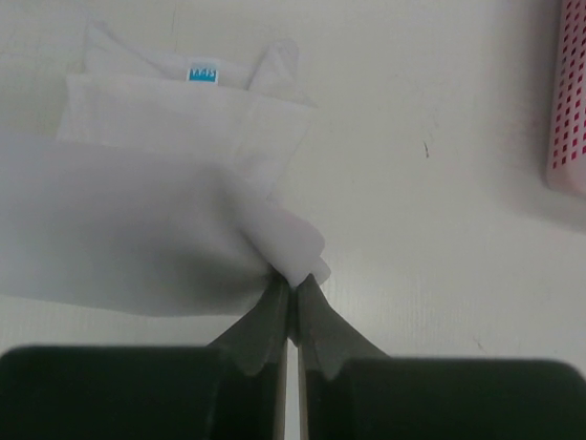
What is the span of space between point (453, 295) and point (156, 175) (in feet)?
0.914

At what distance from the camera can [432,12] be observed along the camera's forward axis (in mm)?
371

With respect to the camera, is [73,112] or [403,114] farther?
[403,114]

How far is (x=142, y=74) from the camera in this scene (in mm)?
319

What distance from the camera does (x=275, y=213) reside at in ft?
0.462

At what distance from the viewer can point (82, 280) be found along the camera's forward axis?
0.475 ft

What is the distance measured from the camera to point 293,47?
1.124 ft

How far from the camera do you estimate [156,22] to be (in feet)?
1.071

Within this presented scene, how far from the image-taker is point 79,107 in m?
0.308

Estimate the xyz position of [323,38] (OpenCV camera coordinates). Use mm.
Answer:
(26, -153, 348)

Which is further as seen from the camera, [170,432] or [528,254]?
[528,254]

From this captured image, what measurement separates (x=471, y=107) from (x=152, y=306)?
12.79 inches

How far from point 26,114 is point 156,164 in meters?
0.226

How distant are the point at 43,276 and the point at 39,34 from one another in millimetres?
253

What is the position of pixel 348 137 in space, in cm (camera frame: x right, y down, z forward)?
(4.6, -6.8, 34.0)

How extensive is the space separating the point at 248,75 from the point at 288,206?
11.1cm

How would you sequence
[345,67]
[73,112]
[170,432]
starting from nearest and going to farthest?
[170,432] < [73,112] < [345,67]

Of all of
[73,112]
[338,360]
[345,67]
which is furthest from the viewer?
[345,67]

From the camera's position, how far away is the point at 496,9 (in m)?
0.383

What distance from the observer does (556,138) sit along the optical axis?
13.55 inches

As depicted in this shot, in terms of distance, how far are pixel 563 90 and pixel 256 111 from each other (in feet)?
0.850

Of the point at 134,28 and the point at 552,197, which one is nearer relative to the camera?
the point at 134,28

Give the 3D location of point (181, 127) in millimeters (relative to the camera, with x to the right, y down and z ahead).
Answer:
(-86, -71, 319)
